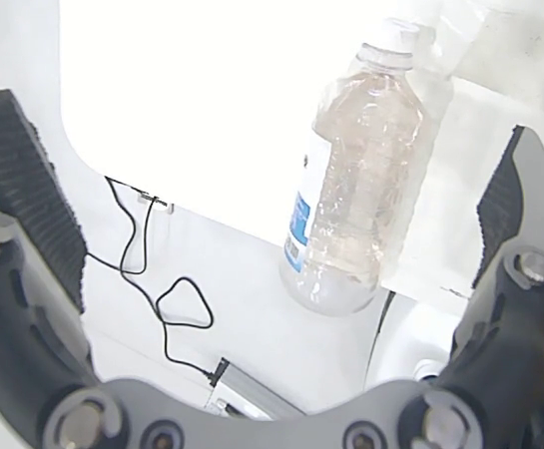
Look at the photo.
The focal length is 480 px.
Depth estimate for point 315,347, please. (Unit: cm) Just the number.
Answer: 125.9
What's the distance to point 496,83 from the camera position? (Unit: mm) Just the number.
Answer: 263
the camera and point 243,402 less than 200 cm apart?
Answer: yes
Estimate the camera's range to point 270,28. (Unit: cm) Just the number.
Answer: 29.8
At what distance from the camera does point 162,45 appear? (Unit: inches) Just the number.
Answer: 13.3
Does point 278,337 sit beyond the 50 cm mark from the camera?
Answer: yes
